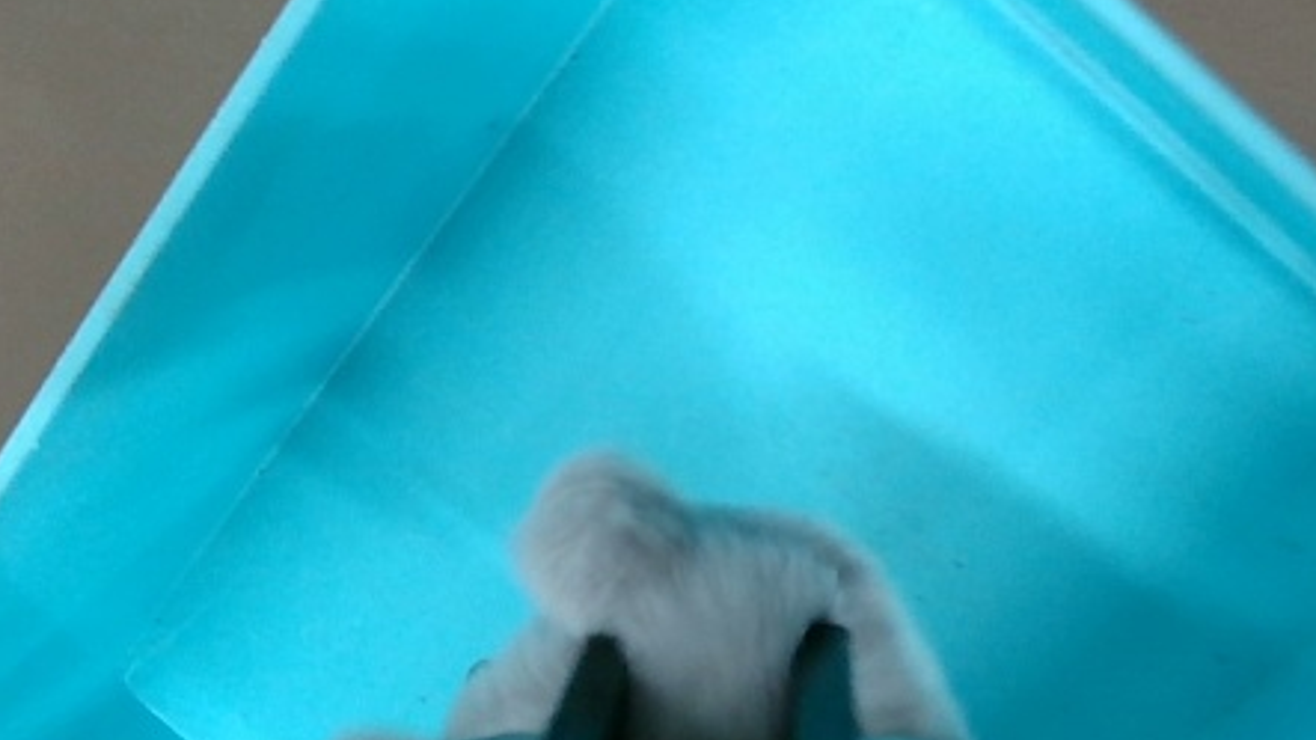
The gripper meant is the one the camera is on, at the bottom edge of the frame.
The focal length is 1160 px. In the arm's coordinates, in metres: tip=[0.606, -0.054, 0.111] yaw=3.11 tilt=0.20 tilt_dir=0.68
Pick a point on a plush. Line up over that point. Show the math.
Plush: pixel (690, 613)
Going straight down, the gripper lands at: (715, 733)
Gap right in the picture ~ -0.002 m
Gap up in the picture ~ 0.020 m
Picture right, in the arm's axes = (cos(yaw), sin(yaw)) = (cos(3.11), sin(3.11)) = (-1.000, 0.032)
Picture up, in the arm's axes = (-sin(yaw), cos(yaw)) = (-0.032, -1.000)
Move = gap right * picture right + gap up * picture up = -0.002 * (-1.000, 0.032) + 0.020 * (-0.032, -1.000) = (0.001, -0.020) m
New position = tip + move = (0.606, -0.054) + (0.001, -0.020) = (0.607, -0.074) m
Distance to move = sqrt(0.001**2 + (-0.020)**2) = 0.02002 m
Lined up before the move (within 0.02 m)? 0.02002 >= 0.02, so no
